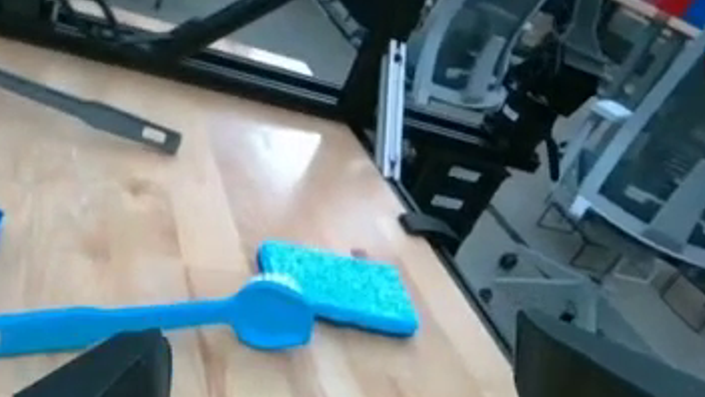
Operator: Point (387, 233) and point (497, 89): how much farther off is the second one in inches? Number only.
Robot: 81.0
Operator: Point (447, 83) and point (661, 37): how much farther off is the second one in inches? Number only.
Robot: 53.9
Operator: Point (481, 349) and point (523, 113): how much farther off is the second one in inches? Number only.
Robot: 14.8
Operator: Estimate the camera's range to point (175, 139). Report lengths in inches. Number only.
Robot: 20.2
